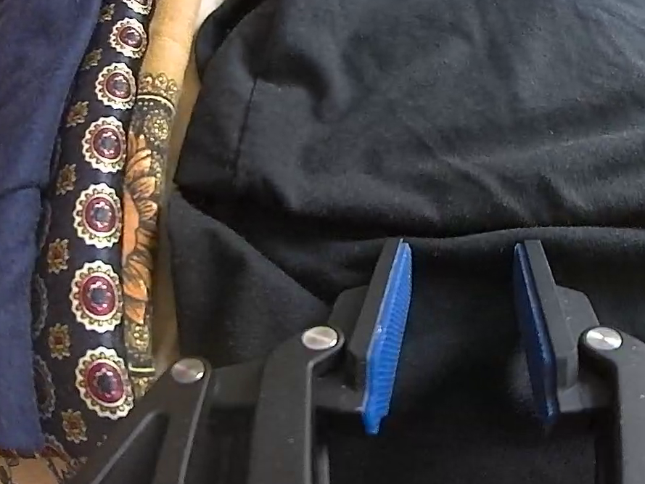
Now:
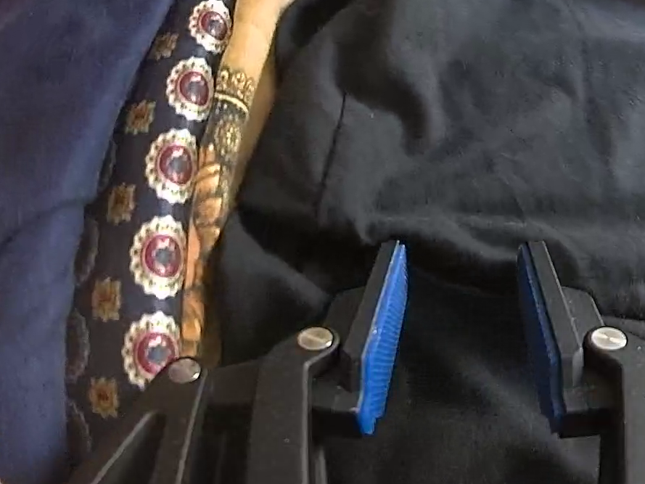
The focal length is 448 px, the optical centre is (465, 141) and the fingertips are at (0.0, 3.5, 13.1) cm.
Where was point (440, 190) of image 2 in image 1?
[350, 143]
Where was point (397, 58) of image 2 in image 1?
[295, 39]
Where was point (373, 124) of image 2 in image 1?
[281, 97]
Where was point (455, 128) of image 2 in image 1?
[359, 89]
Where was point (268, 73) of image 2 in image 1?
[190, 77]
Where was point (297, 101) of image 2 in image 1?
[212, 90]
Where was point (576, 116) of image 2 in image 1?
[475, 55]
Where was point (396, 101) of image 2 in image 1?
[301, 76]
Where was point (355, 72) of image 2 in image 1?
[261, 58]
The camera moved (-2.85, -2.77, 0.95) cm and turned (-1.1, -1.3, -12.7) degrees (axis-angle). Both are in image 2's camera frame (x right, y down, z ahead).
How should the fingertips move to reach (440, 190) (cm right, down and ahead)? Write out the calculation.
Match in image 1: (350, 143)
Lens distortion: small
Corrected for the turn = (350, 143) rotated by (1.1, 1.3, 12.7) degrees = (364, 110)
Shift in y = 110 - 190 = -80 px
Pixels from centre = 110 - 141 = -31 px
Depth = (focal length * move down - pixels from centre * move ahead) / shift = (448 * (-2.77) - (-31) * 0.95) / (-80) = (-1240.96 - (-29.45)) / (-80) = -1211.51 / (-80) = 15.1 cm
Right of the camera = (x - centre x) * depth / focal length = (440 - 465) * 15.1 / 448 = -0.8 cm
Down from the camera = (y - centre y) * depth / focal length = (190 - 141) * 15.1 / 448 = 1.7 cm
From the fingertips = (right, down, depth) - fingertips = (-0.8, 1.7, 15.1) - (0.0, 3.5, 13.1) = (-0.8, -1.8, 2.0) cm
If I closed now, would that point be between the fingertips? no
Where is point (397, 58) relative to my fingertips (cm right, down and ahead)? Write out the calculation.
Match in image 1: (295, 39)
Lens distortion: too large to triangulate
Depth by eye: about 15.9 cm
Right of the camera = (x - centre x) * depth / focal length = (397 - 465) * 15.9 / 448 = -2.4 cm
Down from the camera = (y - centre y) * depth / focal length = (58 - 141) * 15.9 / 448 = -2.9 cm
From the fingertips = (right, down, depth) - fingertips = (-2.4, -2.9, 15.9) - (0.0, 3.5, 13.1) = (-2.4, -6.4, 2.8) cm
If I closed now, would that point be between the fingertips? no
